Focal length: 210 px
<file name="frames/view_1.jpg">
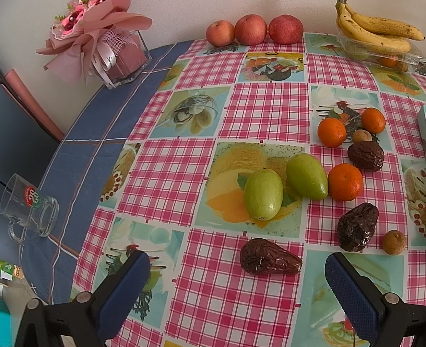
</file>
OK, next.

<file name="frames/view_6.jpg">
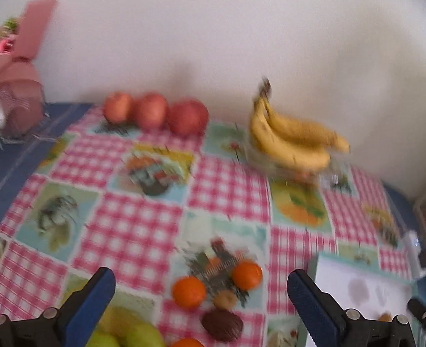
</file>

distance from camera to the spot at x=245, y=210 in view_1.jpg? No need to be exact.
approx. 0.22 m

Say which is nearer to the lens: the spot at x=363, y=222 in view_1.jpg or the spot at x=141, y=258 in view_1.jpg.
the spot at x=141, y=258 in view_1.jpg

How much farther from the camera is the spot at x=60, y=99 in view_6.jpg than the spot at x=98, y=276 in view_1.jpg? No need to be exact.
0.22 m

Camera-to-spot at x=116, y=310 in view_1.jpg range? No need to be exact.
approx. 0.07 m

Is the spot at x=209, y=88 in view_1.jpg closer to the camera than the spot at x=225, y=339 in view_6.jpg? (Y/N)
N

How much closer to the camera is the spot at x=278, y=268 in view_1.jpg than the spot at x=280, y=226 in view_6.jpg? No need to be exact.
0.12 m

